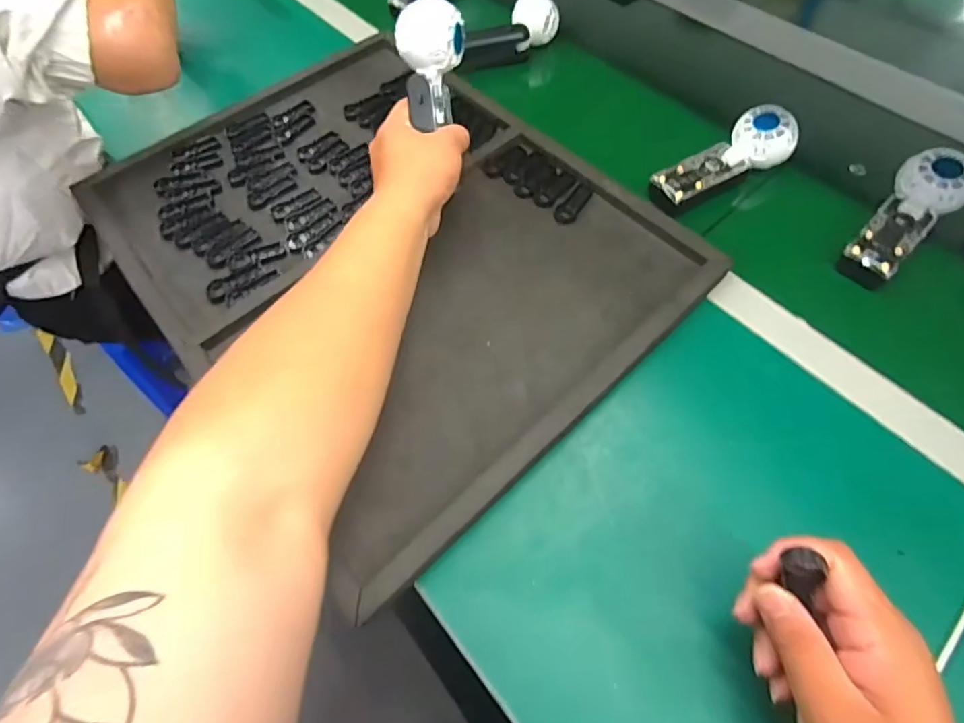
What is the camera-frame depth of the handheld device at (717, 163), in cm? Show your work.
Opposite edges: (650, 194), (797, 121)
True size across the line of sight ≈ 17.7 cm
Apparent size = √((797 - 650)² + (194 - 121)²) = 164 px
Focal length ≈ 540 px
Distance = focal length × true size / apparent size = 540 × 17.7 / 164 = 58.3 cm
